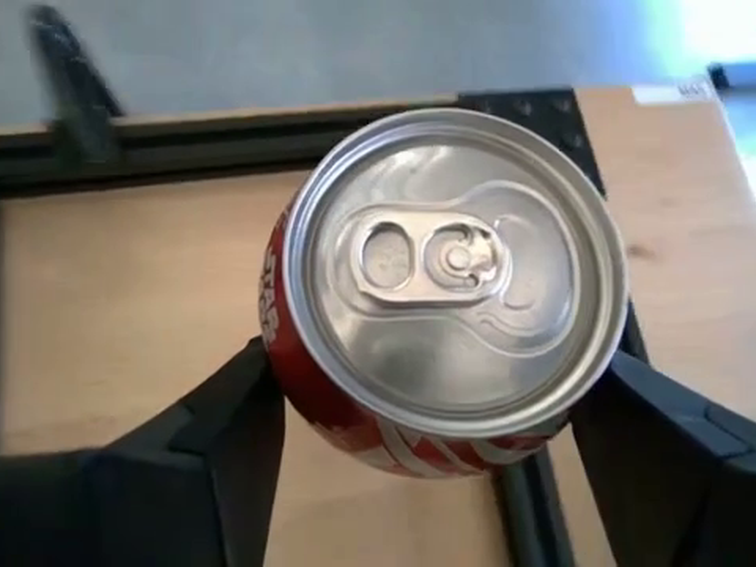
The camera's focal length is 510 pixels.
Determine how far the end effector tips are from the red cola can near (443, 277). About 33 mm
